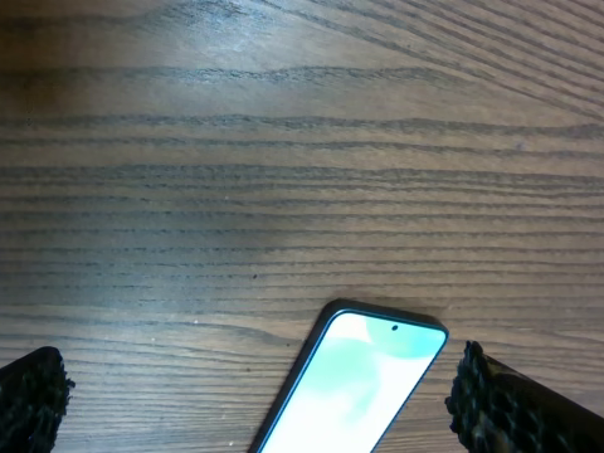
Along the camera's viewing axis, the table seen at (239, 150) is 14.8 cm out.
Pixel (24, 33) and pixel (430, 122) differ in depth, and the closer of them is pixel (24, 33).
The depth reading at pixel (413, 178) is 18.0 cm.
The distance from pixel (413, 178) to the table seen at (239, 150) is 7.8 cm.
